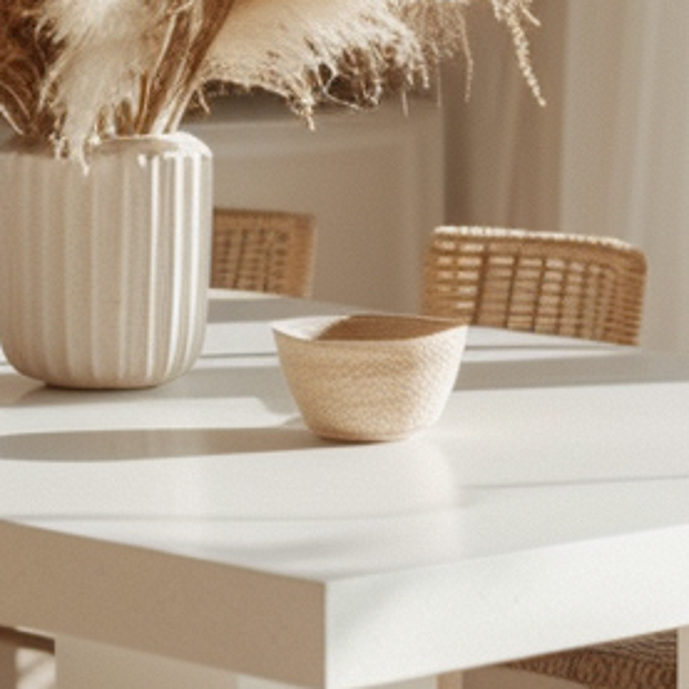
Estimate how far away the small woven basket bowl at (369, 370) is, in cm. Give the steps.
Edges: (273, 338), (466, 338)
Physical span ~ 15.5 cm
Span in pixels = 466 - 273 = 193 px
Focal length ~ 3480 px
Distance from the camera = focal length * physical span / span in pixels = 3480 * 15.5 / 193 = 279.5 cm
